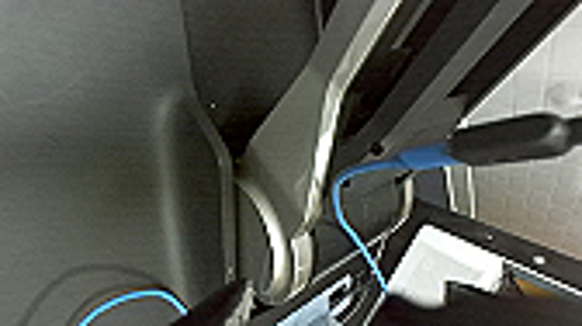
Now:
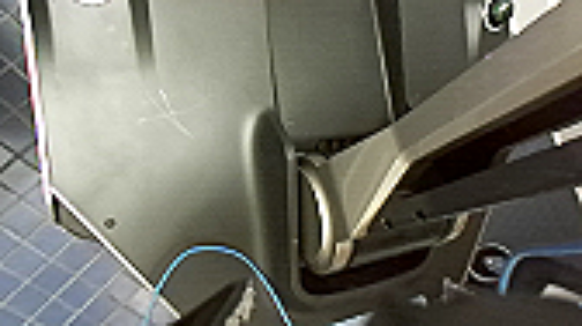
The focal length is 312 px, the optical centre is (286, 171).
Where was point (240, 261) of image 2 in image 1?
[159, 300]
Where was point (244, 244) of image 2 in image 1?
[162, 279]
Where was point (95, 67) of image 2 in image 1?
out of view
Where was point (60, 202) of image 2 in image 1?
out of view
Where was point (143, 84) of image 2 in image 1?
out of view
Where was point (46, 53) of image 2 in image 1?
out of view
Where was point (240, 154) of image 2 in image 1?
[147, 161]
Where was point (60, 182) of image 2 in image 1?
out of view
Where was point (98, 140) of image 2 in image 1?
out of view
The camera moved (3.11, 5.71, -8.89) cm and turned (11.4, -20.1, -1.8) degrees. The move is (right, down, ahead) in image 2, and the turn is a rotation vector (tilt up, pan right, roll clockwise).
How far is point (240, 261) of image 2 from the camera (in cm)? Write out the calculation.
Same point in image 1: (159, 300)
Lens distortion: small
Corrected for the turn = (159, 300) rotated by (-11.4, 20.1, 1.8) degrees = (264, 363)
Disparity in y = 363 - 261 = 102 px
Pixels from centre = 363 - 171 = 192 px
Depth = (focal length * move down - pixels from centre * move ahead) / disparity = (312 * 5.71 - 192 * (-8.89)) / 102 = (1781.52 - (-1706.88)) / 102 = 3488.4 / 102 = 34.2 cm
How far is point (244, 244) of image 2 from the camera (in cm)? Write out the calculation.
Same point in image 1: (162, 279)
Lens distortion: small
Corrected for the turn = (162, 279) rotated by (-11.4, 20.1, 1.8) degrees = (268, 341)
Disparity in y = 341 - 244 = 97 px
Pixels from centre = 341 - 171 = 170 px
Depth = (focal length * move down - pixels from centre * move ahead) / disparity = (312 * 5.71 - 170 * (-8.89)) / 97 = (1781.52 - (-1511.3)) / 97 = 3292.82 / 97 = 33.9 cm
